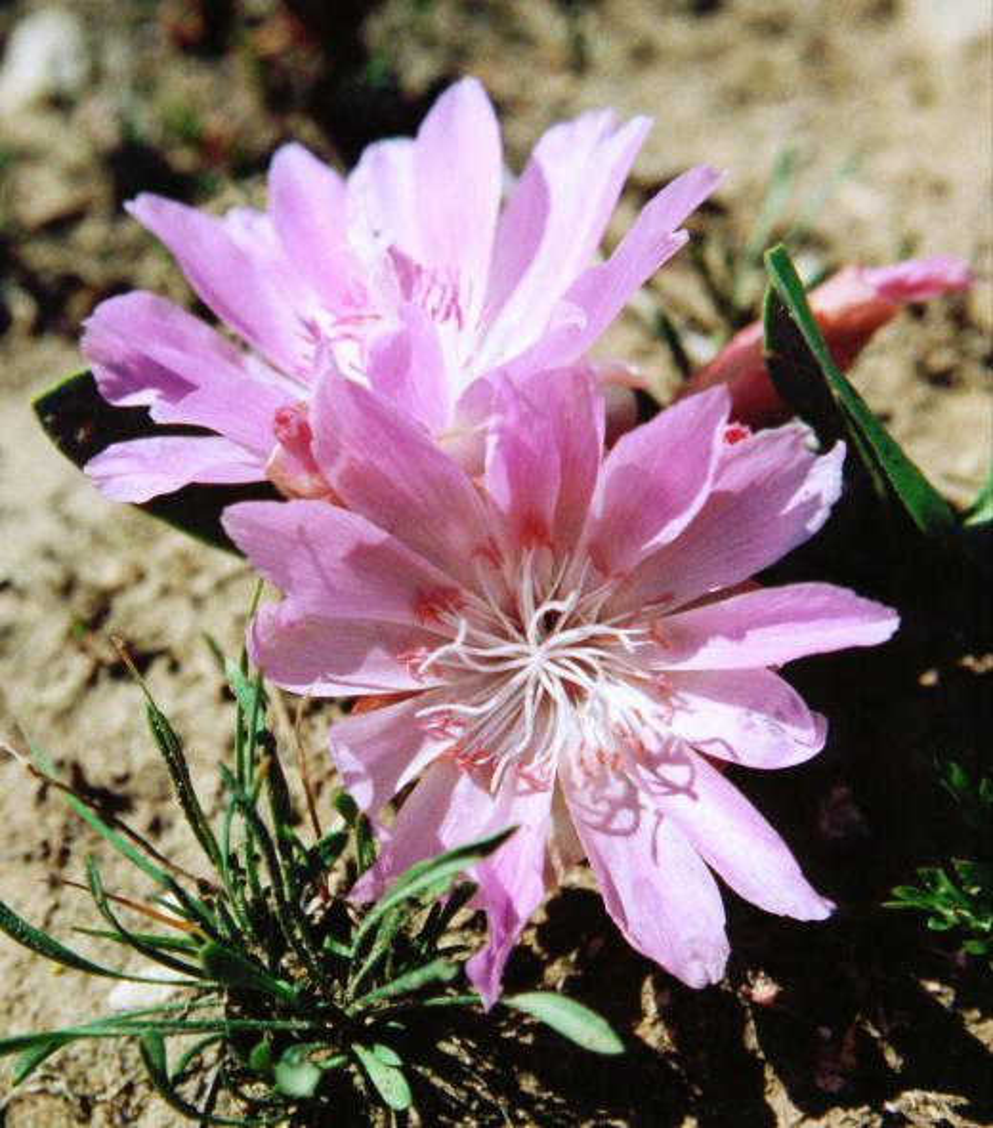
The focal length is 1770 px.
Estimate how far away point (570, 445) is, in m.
0.126
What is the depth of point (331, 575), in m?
0.125
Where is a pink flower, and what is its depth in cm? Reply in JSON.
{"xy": [564, 647], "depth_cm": 13.4}
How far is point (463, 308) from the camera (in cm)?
14.2
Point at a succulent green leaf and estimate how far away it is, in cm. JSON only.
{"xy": [837, 399], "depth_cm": 13.7}
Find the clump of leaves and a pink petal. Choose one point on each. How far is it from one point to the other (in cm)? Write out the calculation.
Clump of leaves: pixel (959, 877), depth ≈ 13.3 cm
Pink petal: pixel (554, 226), depth ≈ 13.9 cm
Difference in the image plane ≈ 5.9 cm
Depth difference = 13.9 − 13.3 = 0.6 cm
Total distance = √(difference in the image plane² + depth difference²) = √(5.9² + 0.6²) = 5.9 cm
